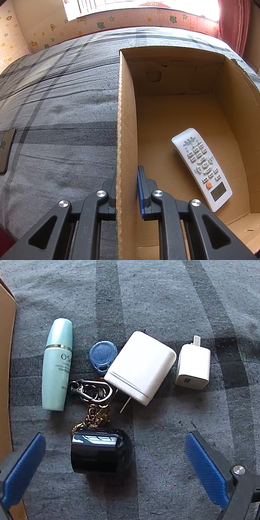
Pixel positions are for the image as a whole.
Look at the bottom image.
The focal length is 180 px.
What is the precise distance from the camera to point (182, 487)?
5.11 inches

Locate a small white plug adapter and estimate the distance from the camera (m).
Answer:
(193, 367), 0.135 m

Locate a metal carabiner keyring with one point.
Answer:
[91, 390]

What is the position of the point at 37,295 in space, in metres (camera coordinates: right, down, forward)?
(-0.115, -0.119, 0.179)

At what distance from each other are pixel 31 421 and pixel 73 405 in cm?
4.4

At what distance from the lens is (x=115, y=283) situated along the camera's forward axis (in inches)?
6.98

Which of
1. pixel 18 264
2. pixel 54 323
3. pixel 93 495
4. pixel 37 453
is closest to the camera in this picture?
pixel 37 453

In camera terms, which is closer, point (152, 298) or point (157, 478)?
point (157, 478)

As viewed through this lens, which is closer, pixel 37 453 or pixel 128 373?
pixel 37 453

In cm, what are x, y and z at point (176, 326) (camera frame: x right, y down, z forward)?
(4.7, -6.2, 16.2)

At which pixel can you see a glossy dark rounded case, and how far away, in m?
(101,452), 0.113 m

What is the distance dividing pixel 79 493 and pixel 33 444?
0.233ft

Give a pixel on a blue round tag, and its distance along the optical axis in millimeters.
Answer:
[103, 354], 155 millimeters

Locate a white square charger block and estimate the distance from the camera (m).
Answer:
(140, 367), 0.136 m

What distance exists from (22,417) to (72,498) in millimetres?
90

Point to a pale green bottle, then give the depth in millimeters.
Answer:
[58, 364], 140 millimeters

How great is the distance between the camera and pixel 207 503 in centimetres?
12.4

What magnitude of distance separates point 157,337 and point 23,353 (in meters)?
0.14

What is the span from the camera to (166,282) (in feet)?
0.57

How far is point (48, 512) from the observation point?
4.95 inches

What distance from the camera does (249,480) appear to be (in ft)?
0.20

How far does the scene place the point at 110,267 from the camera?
184 millimetres

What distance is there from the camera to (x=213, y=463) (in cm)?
7.9
